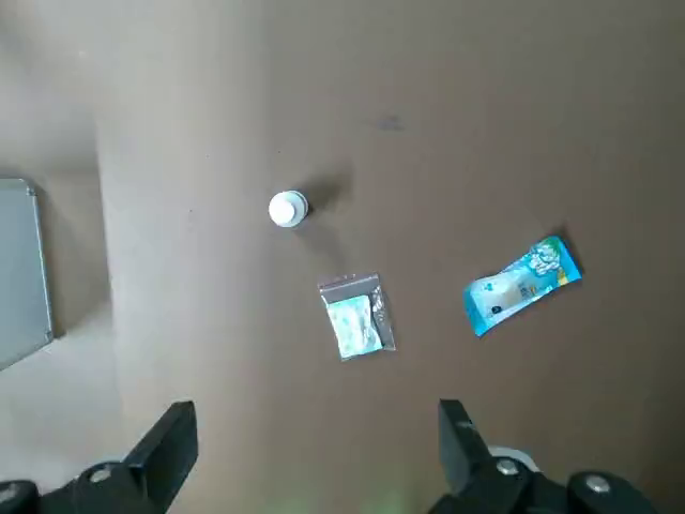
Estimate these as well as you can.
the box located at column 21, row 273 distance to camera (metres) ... 0.565
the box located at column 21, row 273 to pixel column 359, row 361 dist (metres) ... 0.491
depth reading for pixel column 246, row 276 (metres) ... 0.616
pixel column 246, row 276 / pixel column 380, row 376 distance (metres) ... 0.256
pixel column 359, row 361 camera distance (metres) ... 0.639
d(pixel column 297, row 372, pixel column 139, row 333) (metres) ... 0.249
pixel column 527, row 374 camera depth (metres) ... 0.640
